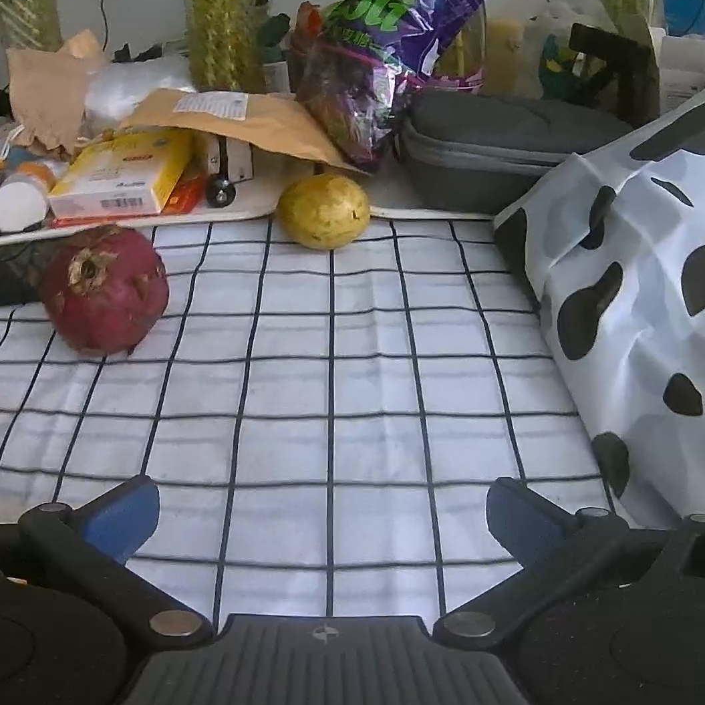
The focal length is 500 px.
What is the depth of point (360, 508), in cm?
21.9
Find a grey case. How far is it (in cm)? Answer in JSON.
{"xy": [470, 152], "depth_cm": 31.4}
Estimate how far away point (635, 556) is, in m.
0.069
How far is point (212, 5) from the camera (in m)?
0.384
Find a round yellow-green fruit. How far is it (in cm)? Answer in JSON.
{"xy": [321, 212], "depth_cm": 32.0}
